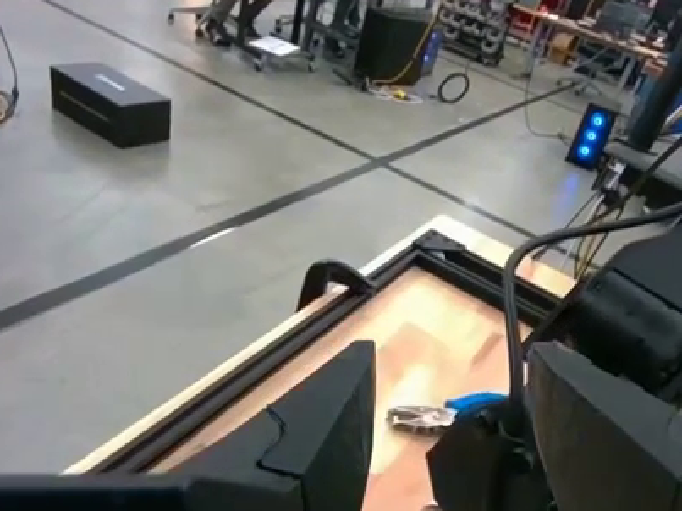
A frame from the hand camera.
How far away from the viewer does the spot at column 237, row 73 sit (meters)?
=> 4.09 m
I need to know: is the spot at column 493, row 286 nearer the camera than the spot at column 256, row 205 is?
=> Yep
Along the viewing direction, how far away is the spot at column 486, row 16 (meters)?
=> 4.97 m
